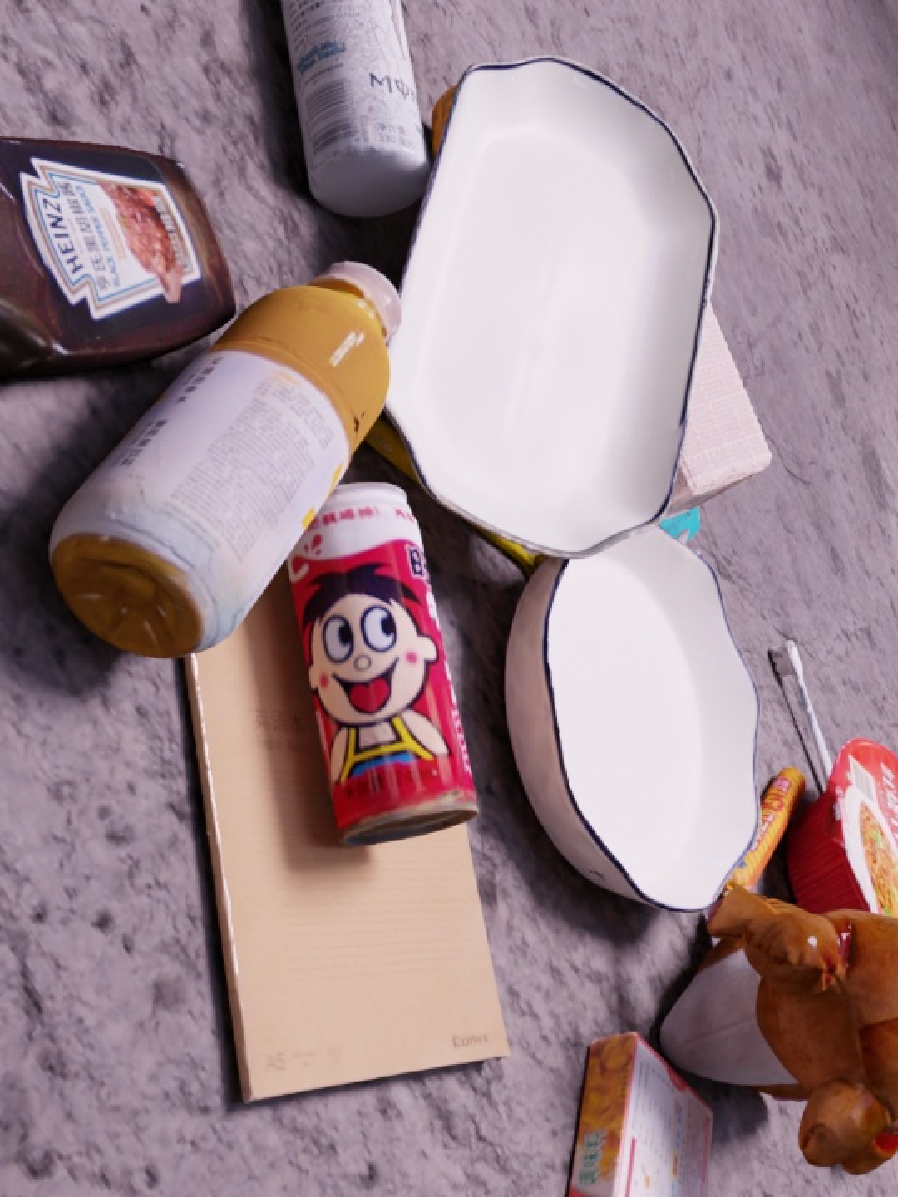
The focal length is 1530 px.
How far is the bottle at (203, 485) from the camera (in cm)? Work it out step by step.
Edge pixels: (395, 290), (87, 630)
True size ~ 16.7 cm
Size in pixels = sqrt((395 - 87)**2 + (630 - 290)**2) = 459 px
Distance = focal length * true size / size in pixels = 1530 * 16.7 / 459 = 55.7 cm
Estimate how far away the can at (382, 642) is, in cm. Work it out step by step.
Edge pixels: (338, 486), (412, 836)
True size ~ 13.9 cm
Size in pixels = sqrt((412 - 338)**2 + (836 - 486)**2) = 358 px
Distance = focal length * true size / size in pixels = 1530 * 13.9 / 358 = 59.4 cm
